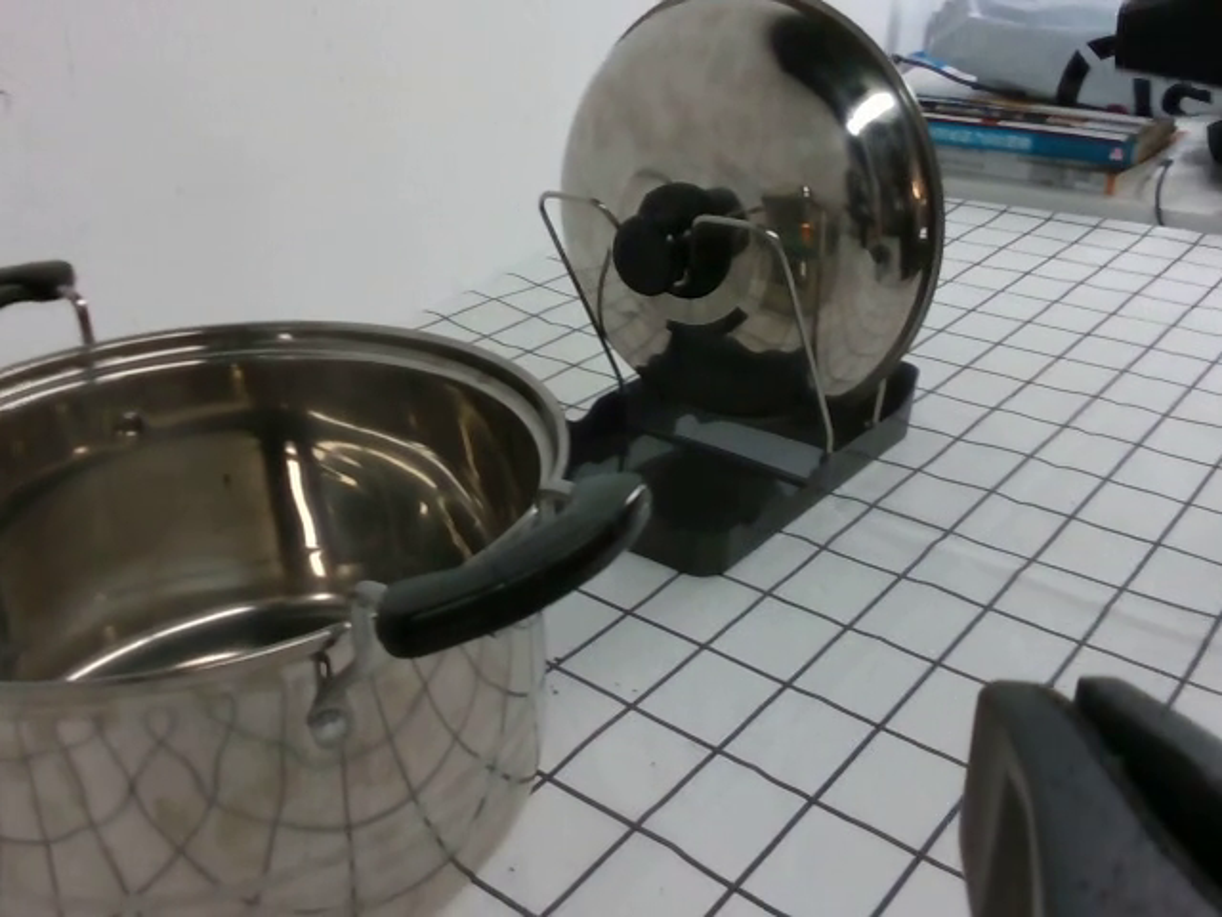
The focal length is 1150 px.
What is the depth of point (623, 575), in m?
0.53
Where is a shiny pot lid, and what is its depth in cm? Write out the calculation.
Position in the image: (760, 113)
Edge pixels: (564, 207), (942, 207)
Span in pixels = 942 - 564 = 378 px
Real span ≈ 18.0 cm
Depth = focal length × real span / span in pixels = 1150 × 18.0 / 378 = 54.8 cm
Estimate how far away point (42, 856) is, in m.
0.30
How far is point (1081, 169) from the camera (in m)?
1.04
